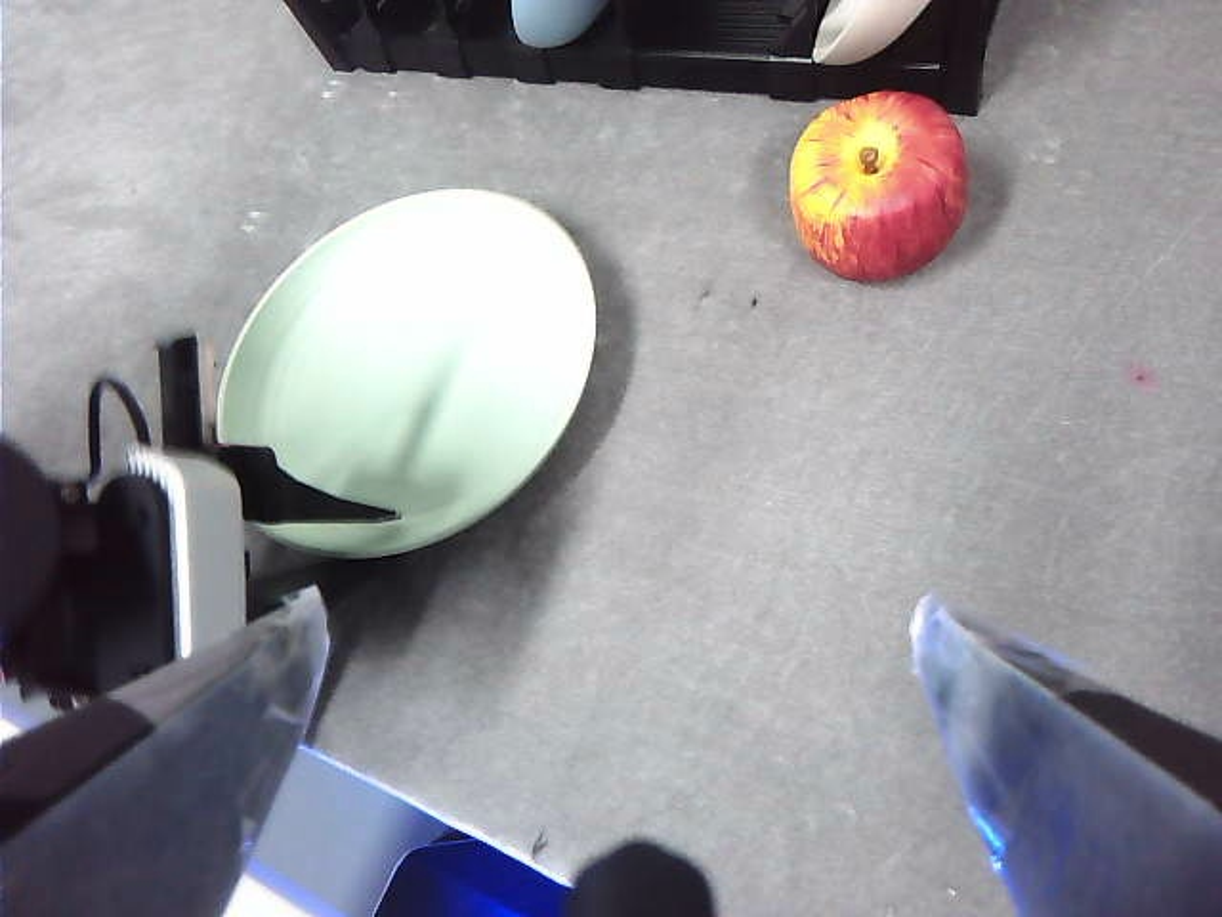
Query: Quick one: is the apple under 30mm wide? (yes/no)
Result: no
Query: Which one is more in the foreground, the plate or the apple?
Result: the apple
